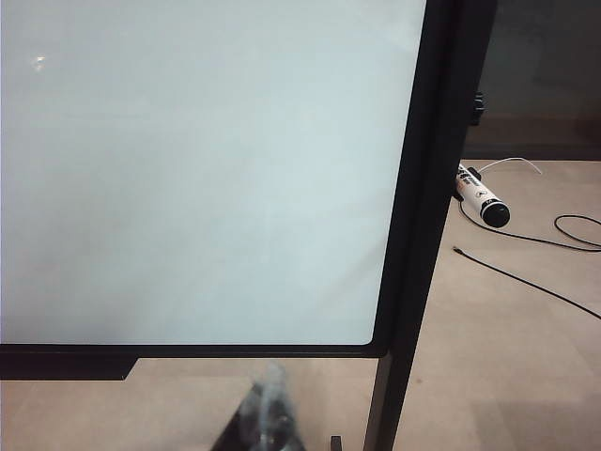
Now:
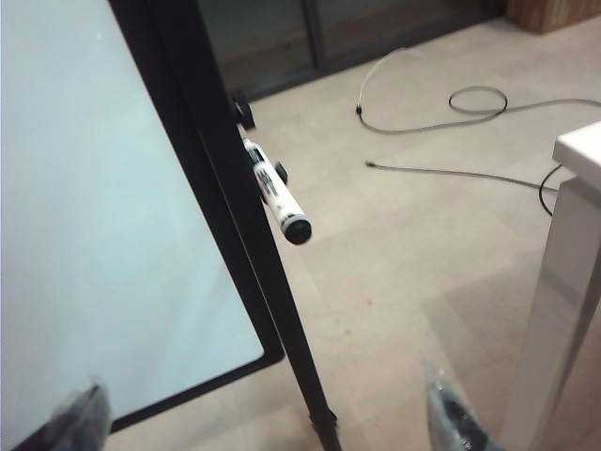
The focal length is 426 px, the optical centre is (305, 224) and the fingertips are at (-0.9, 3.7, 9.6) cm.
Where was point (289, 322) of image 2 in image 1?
[408, 326]
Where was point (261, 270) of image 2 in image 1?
[416, 257]
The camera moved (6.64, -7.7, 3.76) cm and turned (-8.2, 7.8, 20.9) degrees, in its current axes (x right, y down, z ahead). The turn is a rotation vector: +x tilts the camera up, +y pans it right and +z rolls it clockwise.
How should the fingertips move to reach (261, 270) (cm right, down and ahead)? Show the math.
In image 1: (416, 257)
Lens distortion: small
Without the rotation = (416, 257) rotated by (8.2, -7.8, -20.9) degrees = (351, 167)
Disparity in y = 167 − 270 = -103 px
Pixels from centre = 167 − 224 = -57 px
Depth = (focal length × move down − pixels from centre × move ahead) ÷ disparity = (426 × (-7.7) − (-57) × 3.76) ÷ (-103) = (-3280.2 − (-214.32)) ÷ (-103) = -3065.88 ÷ (-103) = 29.8 cm
Right of the camera = (x − centre x) × depth ÷ focal length = (261 − 305) × 29.8 ÷ 426 = -3.1 cm
Down from the camera = (y − centre y) × depth ÷ focal length = (270 − 224) × 29.8 ÷ 426 = 3.2 cm
From the fingertips = (right, down, depth) − fingertips = (-3.1, 3.2, 29.8) − (-0.9, 3.7, 9.6) = (-2.2, -0.5, 20.2) cm
Between the fingers? no
